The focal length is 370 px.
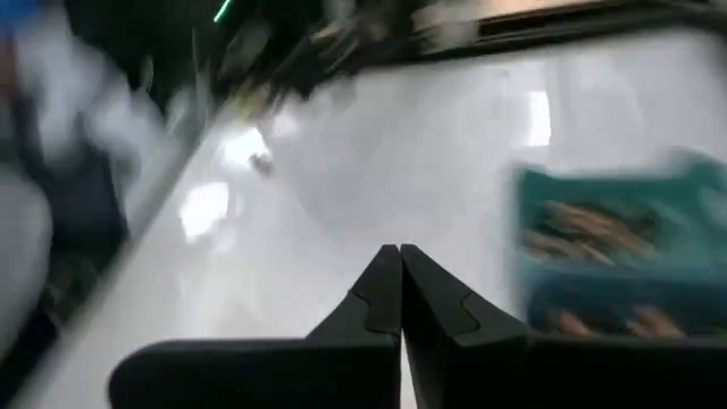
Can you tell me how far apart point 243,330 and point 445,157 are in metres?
0.302

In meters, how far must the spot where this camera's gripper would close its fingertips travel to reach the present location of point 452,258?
0.268

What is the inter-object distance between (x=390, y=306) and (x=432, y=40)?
22.88 inches

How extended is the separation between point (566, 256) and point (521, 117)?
7.69 inches

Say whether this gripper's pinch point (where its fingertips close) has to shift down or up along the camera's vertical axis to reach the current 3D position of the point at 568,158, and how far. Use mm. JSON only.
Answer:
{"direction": "up", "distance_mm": 65}

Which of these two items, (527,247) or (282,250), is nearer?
(527,247)

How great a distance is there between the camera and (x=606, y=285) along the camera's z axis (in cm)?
26.5

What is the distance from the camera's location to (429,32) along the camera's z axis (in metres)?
0.578

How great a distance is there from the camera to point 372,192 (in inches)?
17.66

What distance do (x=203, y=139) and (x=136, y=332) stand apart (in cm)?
35.0

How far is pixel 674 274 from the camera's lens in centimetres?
24.2

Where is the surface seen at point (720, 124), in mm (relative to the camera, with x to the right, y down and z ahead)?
(348, -75, 352)

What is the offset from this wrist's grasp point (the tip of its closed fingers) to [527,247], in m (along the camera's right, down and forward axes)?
(0.140, 0.022, 0.222)

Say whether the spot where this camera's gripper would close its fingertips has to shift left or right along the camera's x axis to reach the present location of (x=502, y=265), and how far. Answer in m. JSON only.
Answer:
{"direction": "right", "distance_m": 0.121}

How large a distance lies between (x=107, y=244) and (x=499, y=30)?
65.8cm

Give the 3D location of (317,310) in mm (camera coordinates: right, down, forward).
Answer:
(-45, 111, 376)

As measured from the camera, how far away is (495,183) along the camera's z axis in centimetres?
39.7

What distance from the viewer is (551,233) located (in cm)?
33.3

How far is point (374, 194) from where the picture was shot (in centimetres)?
44.5

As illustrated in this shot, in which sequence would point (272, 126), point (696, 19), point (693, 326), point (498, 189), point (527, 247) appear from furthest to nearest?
1. point (272, 126)
2. point (696, 19)
3. point (498, 189)
4. point (527, 247)
5. point (693, 326)

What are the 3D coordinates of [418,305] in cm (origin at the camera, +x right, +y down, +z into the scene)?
(1.2, 2.1, 7.7)

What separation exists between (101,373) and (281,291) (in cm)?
23.4

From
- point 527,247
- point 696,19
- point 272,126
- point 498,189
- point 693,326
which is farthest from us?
point 272,126

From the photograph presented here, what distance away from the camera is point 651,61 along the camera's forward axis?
16.73 inches

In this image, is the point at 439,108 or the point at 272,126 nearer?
the point at 439,108

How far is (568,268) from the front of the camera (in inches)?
10.29

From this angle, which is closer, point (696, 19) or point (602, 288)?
point (602, 288)
